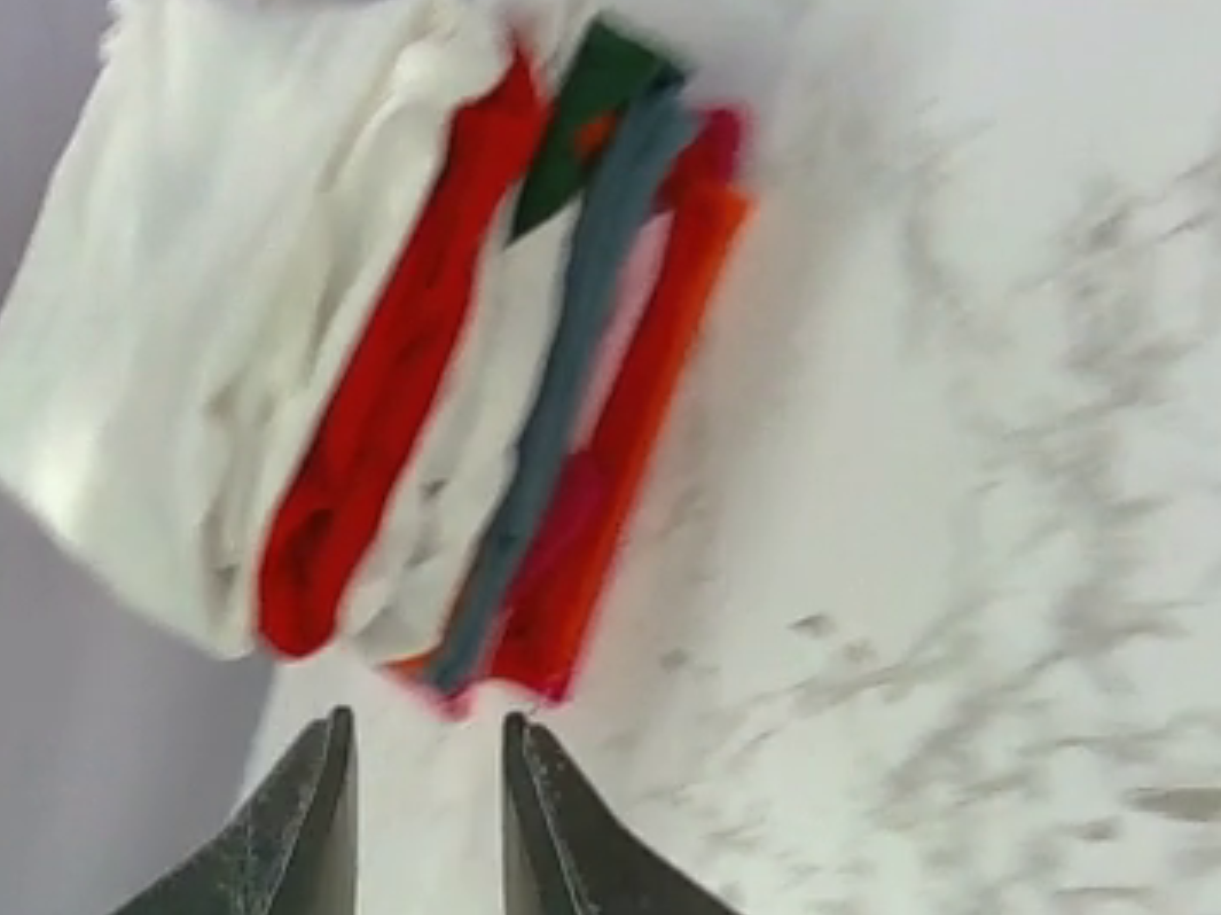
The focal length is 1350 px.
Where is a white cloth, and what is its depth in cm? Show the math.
Location: (249, 166)
Edge pixels: (80, 560), (324, 2)
Size in the image = √((324 − 80)² + (560 − 2)²) = 609 px
True size ≈ 21.0 cm
Distance from the camera = focal length × true size / size in the image = 1350 × 21.0 / 609 = 46.6 cm
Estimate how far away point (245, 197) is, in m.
0.43
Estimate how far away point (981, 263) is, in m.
0.40
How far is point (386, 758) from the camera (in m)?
0.62
